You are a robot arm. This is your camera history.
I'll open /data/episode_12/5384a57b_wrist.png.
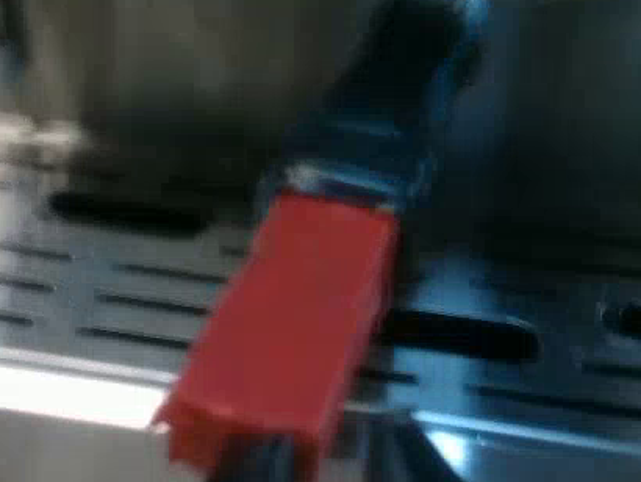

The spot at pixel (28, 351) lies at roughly 24 cm from the camera.
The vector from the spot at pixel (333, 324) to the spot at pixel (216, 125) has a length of 19 cm.
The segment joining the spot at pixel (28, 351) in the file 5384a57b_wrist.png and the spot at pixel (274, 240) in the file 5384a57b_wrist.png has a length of 11 cm.
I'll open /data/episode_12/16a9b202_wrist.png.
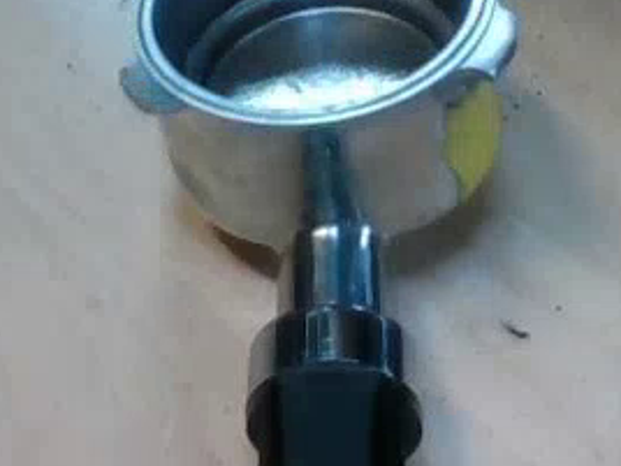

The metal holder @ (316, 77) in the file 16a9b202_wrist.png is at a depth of 25 cm.
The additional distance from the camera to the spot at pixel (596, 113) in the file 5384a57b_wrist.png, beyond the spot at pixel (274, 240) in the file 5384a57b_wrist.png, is 15 cm.
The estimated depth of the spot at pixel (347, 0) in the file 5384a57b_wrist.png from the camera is 29 cm.
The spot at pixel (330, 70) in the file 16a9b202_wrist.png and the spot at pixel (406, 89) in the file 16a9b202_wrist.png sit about 4 cm from each other.
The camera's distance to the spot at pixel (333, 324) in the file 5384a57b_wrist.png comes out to 14 cm.
